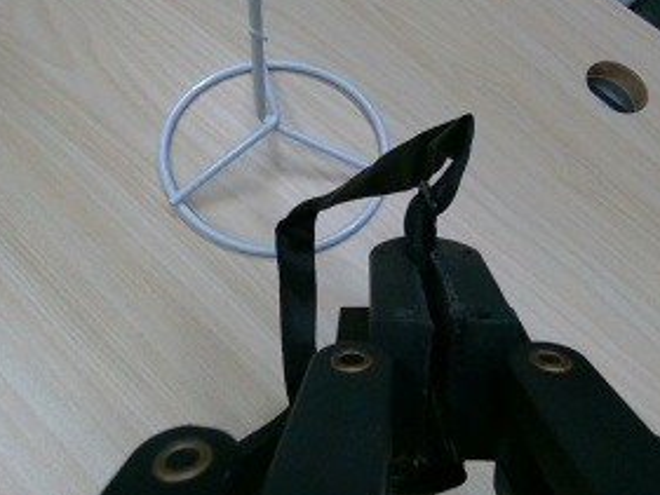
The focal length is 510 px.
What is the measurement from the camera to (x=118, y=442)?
0.244 metres

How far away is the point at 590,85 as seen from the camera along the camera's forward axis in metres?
0.366

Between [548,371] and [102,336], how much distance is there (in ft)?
0.796

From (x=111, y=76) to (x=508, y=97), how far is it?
0.259 m

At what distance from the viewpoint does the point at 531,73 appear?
35.6 cm

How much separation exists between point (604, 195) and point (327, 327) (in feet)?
0.663

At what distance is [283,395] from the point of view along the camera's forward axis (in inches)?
10.08

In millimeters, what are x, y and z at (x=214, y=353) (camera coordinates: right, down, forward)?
(-57, 53, 263)

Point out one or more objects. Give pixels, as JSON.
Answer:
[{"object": "black strap", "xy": [297, 259]}]

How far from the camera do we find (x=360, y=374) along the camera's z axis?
0.231 feet

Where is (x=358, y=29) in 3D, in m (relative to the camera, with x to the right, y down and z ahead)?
(0.021, -0.154, 0.359)

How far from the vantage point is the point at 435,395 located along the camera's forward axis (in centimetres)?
8.5

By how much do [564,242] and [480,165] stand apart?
0.072 meters

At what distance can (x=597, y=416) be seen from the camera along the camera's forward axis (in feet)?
0.191

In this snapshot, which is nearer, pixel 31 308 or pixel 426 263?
pixel 426 263

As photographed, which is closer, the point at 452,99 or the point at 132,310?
the point at 132,310

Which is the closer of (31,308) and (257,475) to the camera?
(257,475)

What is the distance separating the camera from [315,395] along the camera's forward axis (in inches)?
2.61
